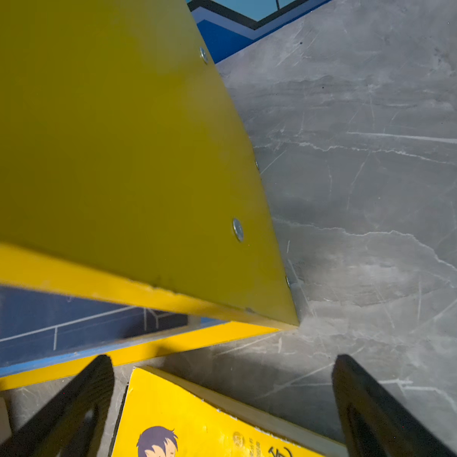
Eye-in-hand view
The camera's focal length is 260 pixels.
Project the fingertip-to-yellow cartoon book at <178, 419> vector onto the approach axis: how long is it, in inches? Answer: 2.1 inches
From the wrist cam's point of view, where is the yellow cartoon book at <178, 419> relative to the gripper's aim, horizontally and vertically, in inches? Answer: 1.3 inches left and 5.3 inches down
